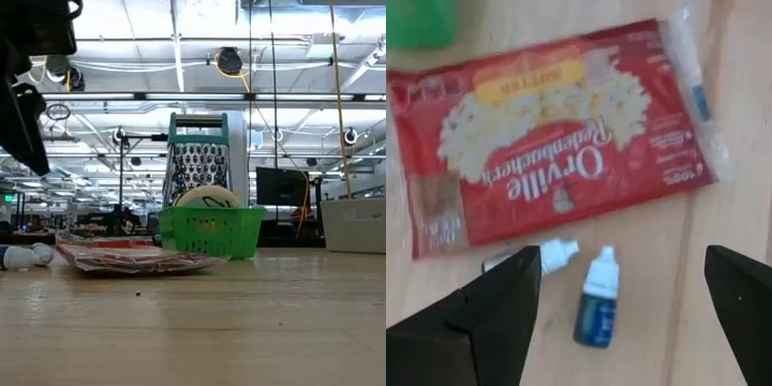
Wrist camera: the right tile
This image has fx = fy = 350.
From the end effector fingertips to the red popcorn packet at (557, 129) it is 3.9 inches.
